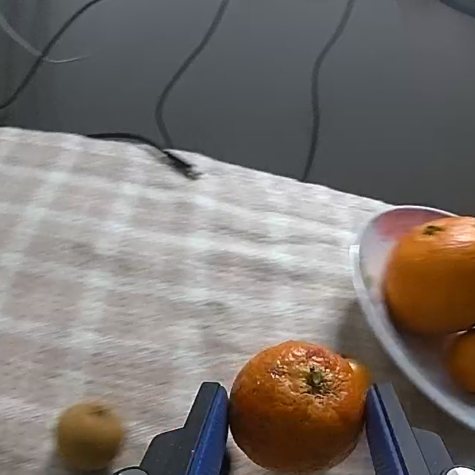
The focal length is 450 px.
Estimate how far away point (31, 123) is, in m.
0.503
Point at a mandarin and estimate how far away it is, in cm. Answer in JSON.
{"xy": [298, 408], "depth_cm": 11.0}
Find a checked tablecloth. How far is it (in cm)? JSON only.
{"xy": [13, 246], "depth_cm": 19.7}
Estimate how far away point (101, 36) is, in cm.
44.3
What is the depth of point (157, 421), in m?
0.168
